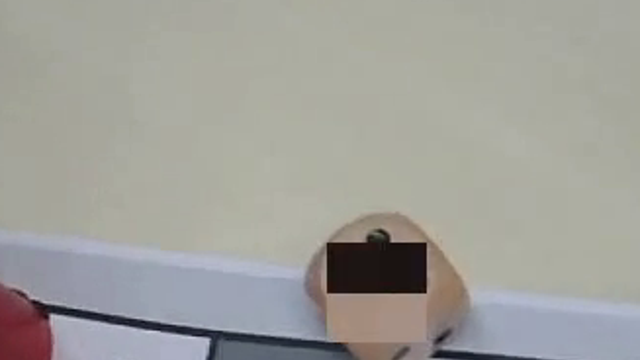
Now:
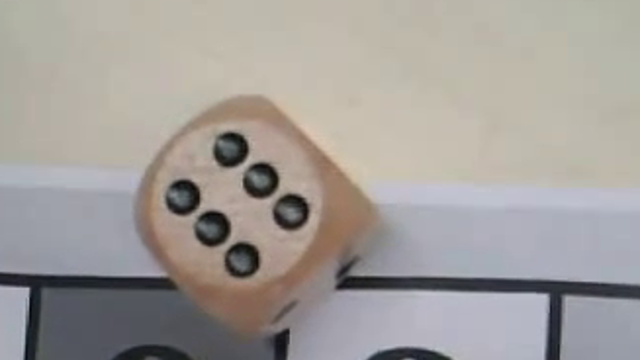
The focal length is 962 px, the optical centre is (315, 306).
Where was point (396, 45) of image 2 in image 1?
[489, 199]
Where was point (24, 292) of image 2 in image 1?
[206, 341]
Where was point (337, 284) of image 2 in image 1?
[433, 353]
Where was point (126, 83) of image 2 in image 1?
[297, 208]
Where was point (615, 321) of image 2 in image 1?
out of view
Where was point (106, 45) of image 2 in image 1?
[287, 183]
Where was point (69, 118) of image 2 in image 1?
[255, 227]
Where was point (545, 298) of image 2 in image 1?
out of view
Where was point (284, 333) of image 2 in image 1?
out of view
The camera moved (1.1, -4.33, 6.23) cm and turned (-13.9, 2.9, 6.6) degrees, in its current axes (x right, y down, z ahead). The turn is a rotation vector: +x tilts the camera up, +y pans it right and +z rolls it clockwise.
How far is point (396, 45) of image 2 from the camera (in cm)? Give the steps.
Same point in image 1: (489, 199)
Lens distortion: small
With the camera's turn undone = (489, 199) rotated by (13.9, -2.9, -6.6) degrees = (420, -65)
Shift in y = -65 - 45 = -110 px
Pixels from centre = -65 - 306 = -371 px
Depth = (focal length × move down - pixels from centre × move ahead) / shift = (962 × (-4.33) - (-371) × 6.23) / (-110) = (-4165.46 - (-2311.33)) / (-110) = -1854.13 / (-110) = 16.9 cm
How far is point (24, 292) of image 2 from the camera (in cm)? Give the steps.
Same point in image 1: (206, 341)
Lens distortion: small
With the camera's turn undone = (206, 341) rotated by (13.9, -2.9, -6.6) degrees = (145, 120)
Shift in y = 120 - 292 = -172 px
Pixels from centre = 120 - 306 = -186 px
Depth = (focal length × move down - pixels from centre × move ahead) / shift = (962 × (-4.33) - (-186) × 6.23) / (-172) = (-4165.46 - (-1158.78)) / (-172) = -3006.68 / (-172) = 17.5 cm
